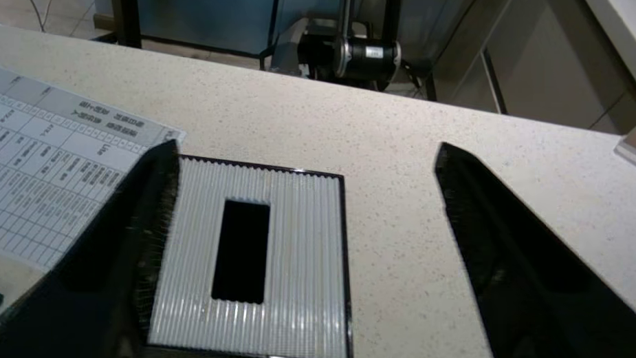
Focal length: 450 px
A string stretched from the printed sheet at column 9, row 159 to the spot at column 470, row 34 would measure 1.54m.
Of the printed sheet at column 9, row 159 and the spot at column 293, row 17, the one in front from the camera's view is the printed sheet at column 9, row 159.
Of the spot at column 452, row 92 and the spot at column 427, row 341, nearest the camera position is the spot at column 427, row 341.
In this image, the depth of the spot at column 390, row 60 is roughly 1.33m.
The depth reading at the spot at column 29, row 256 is 0.38m.
